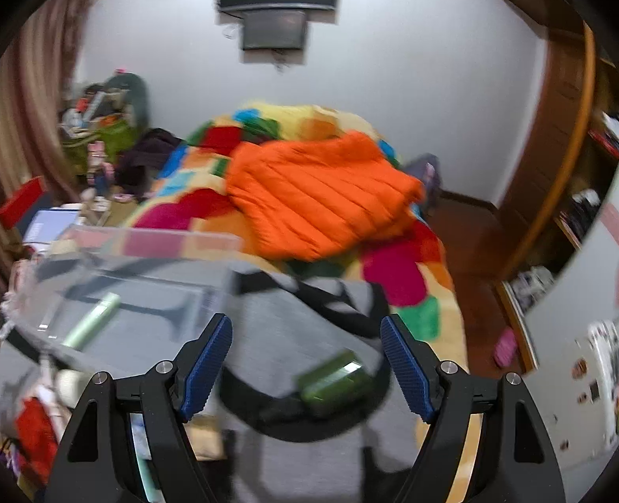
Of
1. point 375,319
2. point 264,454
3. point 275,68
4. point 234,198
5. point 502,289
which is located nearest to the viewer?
point 264,454

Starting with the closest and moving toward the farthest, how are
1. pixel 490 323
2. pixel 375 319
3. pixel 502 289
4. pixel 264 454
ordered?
pixel 264 454
pixel 375 319
pixel 490 323
pixel 502 289

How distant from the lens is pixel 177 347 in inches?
7.97

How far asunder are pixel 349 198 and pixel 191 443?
0.459 m

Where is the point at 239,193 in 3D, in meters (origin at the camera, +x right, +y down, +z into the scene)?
(-0.155, -0.130, 0.517)

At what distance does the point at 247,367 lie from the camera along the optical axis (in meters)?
0.200

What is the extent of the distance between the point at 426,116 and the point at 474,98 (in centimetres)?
46.4

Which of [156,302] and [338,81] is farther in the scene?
[338,81]

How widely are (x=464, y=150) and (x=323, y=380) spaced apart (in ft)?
6.793

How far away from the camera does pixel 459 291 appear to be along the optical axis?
1.116 meters

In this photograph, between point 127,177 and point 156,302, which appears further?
point 127,177

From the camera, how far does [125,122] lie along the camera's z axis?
46.40 inches

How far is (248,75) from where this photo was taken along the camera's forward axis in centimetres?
127.4

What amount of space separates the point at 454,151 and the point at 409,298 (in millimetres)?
1714

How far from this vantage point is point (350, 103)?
141.9 centimetres

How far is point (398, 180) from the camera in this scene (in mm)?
480

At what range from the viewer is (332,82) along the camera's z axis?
4.314 ft

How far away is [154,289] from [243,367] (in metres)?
0.150

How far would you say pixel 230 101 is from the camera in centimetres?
139.4

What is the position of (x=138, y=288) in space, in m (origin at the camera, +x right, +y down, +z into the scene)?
(-0.212, 0.045, 0.245)

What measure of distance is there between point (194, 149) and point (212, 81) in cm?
104.1

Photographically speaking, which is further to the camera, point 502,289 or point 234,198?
point 502,289

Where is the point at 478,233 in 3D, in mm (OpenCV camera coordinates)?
(1336, -151, 1583)
